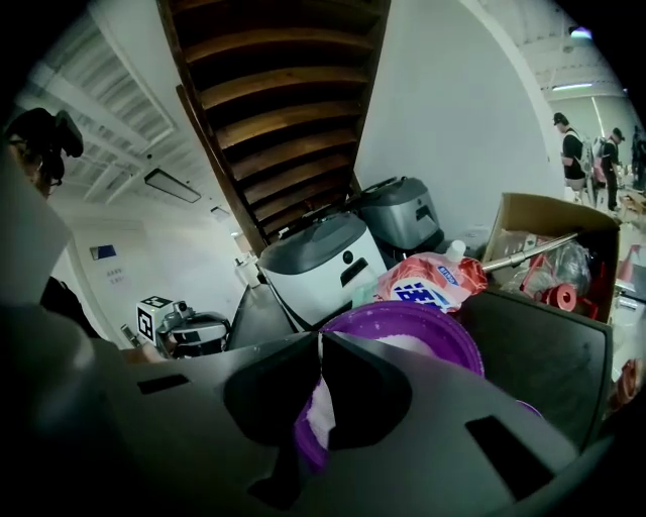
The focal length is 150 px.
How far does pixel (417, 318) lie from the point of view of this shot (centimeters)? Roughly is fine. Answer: 15 cm.
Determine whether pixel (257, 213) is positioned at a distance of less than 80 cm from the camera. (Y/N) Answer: N.
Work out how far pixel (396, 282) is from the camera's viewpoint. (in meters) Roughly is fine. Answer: 0.26 m.
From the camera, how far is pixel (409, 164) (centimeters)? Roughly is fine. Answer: 103 cm.
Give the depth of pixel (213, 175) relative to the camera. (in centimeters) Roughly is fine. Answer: 218 cm.
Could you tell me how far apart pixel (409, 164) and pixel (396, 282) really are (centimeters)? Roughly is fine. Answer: 127 cm.
